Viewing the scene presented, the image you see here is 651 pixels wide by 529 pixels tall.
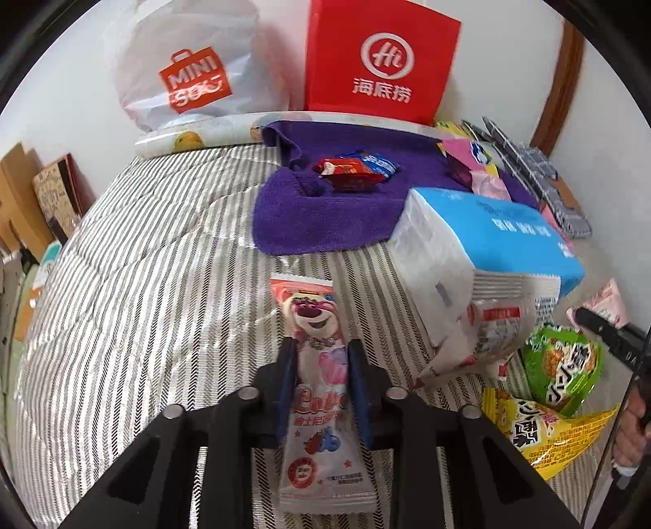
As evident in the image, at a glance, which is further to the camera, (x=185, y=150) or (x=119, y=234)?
(x=185, y=150)

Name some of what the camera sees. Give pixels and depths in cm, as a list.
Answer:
- long pink bear-print snack packet (317,366): 10.8 cm
- purple towel (326,212): 15.2 cm

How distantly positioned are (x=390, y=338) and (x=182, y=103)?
376 millimetres

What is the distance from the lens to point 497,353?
0.091 metres

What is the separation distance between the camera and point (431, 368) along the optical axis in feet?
0.358

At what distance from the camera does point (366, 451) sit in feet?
0.311

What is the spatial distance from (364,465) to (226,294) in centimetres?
12.2

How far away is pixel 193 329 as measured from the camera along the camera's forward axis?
0.416 ft

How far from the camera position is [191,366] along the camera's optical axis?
0.113 metres

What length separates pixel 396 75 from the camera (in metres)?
0.277

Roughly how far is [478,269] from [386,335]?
0.064 metres

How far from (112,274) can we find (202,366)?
0.114m

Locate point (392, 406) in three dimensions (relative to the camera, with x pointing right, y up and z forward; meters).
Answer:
(0.023, -0.040, 0.071)

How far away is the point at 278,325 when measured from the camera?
136 millimetres

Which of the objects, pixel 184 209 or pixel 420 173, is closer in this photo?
pixel 184 209

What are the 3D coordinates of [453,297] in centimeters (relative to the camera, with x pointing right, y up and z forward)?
(6.7, -0.7, 11.4)

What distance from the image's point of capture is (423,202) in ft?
0.436

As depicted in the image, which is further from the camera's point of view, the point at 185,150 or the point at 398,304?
the point at 185,150
